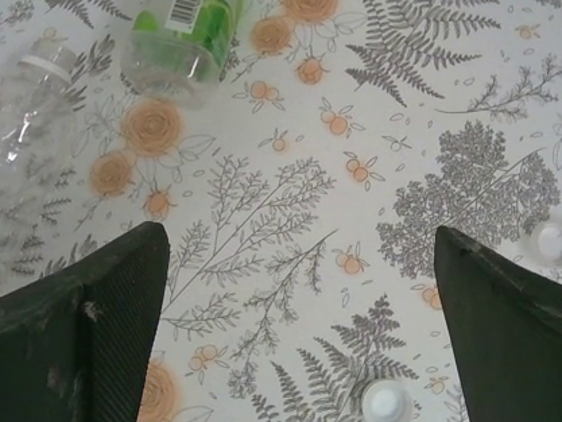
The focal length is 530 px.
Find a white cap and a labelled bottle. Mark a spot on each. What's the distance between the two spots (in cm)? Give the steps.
White cap: at (387, 403), depth ~ 32.4 cm
Labelled bottle: at (174, 58), depth ~ 32.5 cm
Gap in the image plane ~ 25.0 cm
Depth gap = 32.5 - 32.4 = 0.1 cm
Distance = sqrt(gap in the image plane**2 + depth gap**2) = sqrt(25.0**2 + 0.1**2) = 25.0 cm
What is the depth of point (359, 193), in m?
0.35
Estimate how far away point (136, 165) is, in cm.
35.7
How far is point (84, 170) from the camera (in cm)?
35.5
